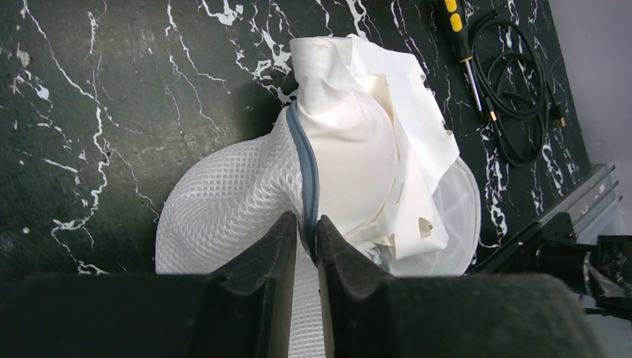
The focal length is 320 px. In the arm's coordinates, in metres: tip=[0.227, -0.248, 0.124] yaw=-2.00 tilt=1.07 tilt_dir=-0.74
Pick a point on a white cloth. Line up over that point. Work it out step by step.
White cloth: at (358, 133)
Spot straight below the gripper: (236, 219)
Gap right in the picture ≈ 0.053 m
Gap up in the picture ≈ 0.055 m
Picture right, in the arm's axes = (cos(yaw), sin(yaw)) = (cos(-2.00), sin(-2.00)) = (-0.416, -0.909)
Picture up, in the arm's axes = (-sin(yaw), cos(yaw)) = (0.909, -0.416)
Move = gap right × picture right + gap up × picture up = 0.053 × (-0.416, -0.909) + 0.055 × (0.909, -0.416) = (0.028, -0.071) m
Target = tip + move = (0.227, -0.248) + (0.028, -0.071) = (0.255, -0.319) m
Length of the move = √(0.028² + (-0.071)²) = 0.076 m
Lined up before the move (within 0.02 m)? 0.076 ≥ 0.02, so no
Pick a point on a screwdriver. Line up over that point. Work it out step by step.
Screwdriver: at (459, 30)
Spot straight below the gripper: (236, 219)
Gap right in the picture ≈ 0.238 m
Gap up in the picture ≈ 0.211 m
Picture right, in the arm's axes = (cos(yaw), sin(yaw)) = (cos(-2.00), sin(-2.00)) = (-0.416, -0.909)
Picture up, in the arm's axes = (-sin(yaw), cos(yaw)) = (0.909, -0.416)
Move = gap right × picture right + gap up × picture up = 0.238 × (-0.416, -0.909) + 0.211 × (0.909, -0.416) = (0.093, -0.304) m
Target = tip + move = (0.227, -0.248) + (0.093, -0.304) = (0.320, -0.552) m
Length of the move = √(0.093² + (-0.304)²) = 0.318 m
Lined up before the move (within 0.02 m)? 0.318 ≥ 0.02, so no
